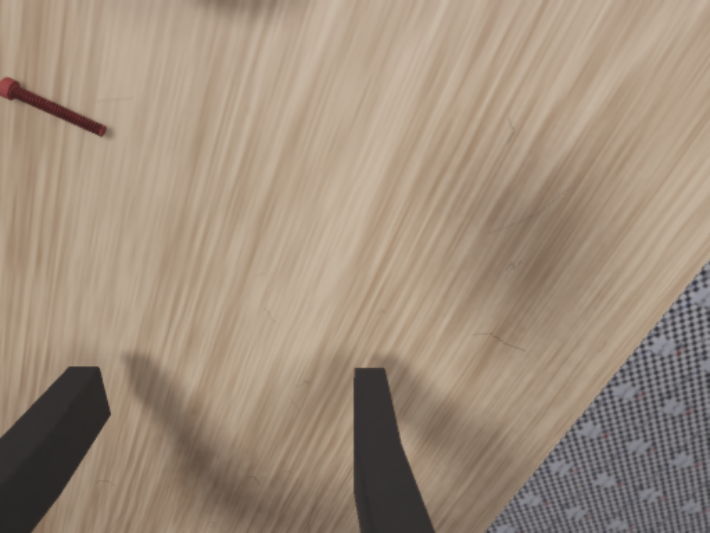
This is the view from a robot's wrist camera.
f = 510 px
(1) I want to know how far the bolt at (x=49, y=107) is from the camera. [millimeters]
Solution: 115 mm.
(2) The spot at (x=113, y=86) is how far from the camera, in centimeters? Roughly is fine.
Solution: 12 cm.
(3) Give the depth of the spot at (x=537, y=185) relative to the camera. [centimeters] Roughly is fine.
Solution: 13 cm.
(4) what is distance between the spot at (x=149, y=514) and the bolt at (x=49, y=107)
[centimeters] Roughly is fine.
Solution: 15 cm.
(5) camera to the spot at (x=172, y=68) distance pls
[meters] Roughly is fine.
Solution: 0.11 m.
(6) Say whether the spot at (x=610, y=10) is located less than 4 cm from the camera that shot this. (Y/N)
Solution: N.
